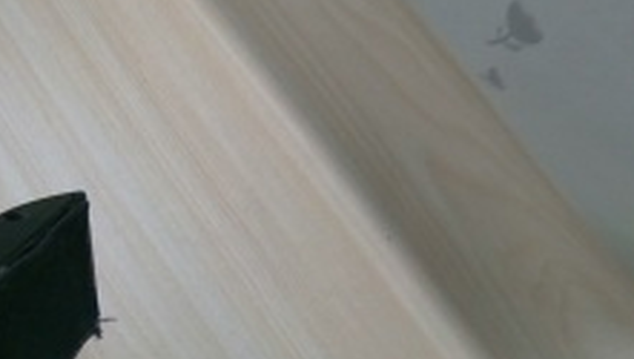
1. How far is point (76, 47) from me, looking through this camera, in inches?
13 inches, roughly.
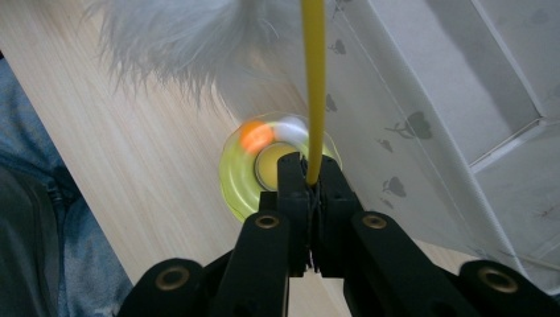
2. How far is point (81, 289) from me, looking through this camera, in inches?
13 inches, roughly.
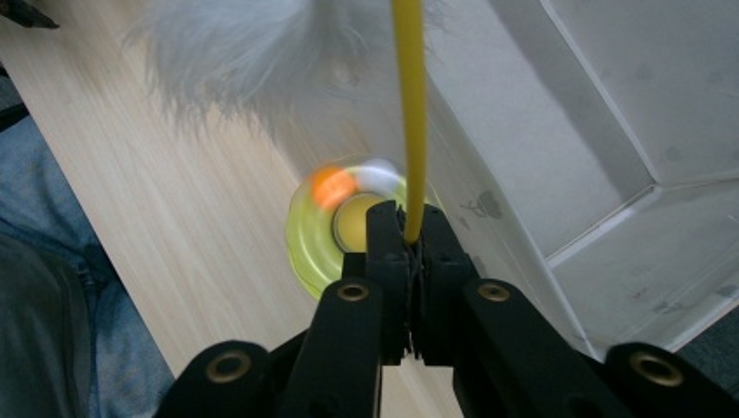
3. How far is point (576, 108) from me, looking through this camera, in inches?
17 inches, roughly.
